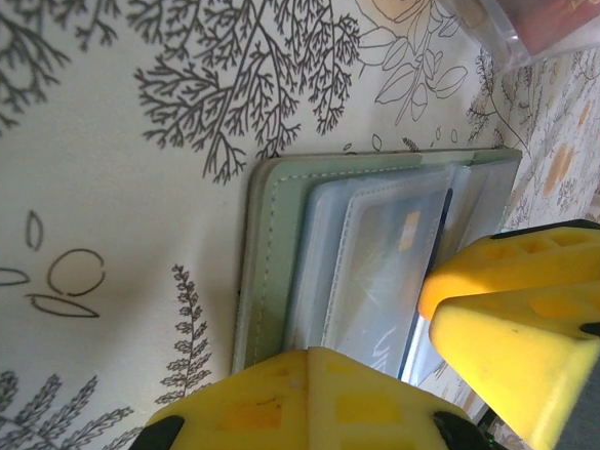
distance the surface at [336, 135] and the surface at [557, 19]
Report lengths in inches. Straight-line distance, the surface at [336, 135] to the surface at [557, 19]: 3.3 inches.
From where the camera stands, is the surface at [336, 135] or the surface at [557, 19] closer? Between the surface at [336, 135] and the surface at [557, 19], the one that comes first in depth is the surface at [336, 135].
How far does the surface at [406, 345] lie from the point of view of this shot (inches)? Along the camera's viewing axis, the surface at [406, 345] is 5.6 inches out.
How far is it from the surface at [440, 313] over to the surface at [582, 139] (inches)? The distance of the surface at [440, 313] from the surface at [582, 139] is about 12.0 inches.
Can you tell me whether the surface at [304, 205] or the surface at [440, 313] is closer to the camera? Looking at the surface at [304, 205] and the surface at [440, 313], what sits nearer the lens is the surface at [304, 205].
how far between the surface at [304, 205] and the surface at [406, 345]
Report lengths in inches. The distance of the surface at [304, 205] from the surface at [406, 345] is about 3.4 inches.
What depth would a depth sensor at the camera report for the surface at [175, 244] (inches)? Seen from the camera, the surface at [175, 244] lies at a depth of 2.6 inches.
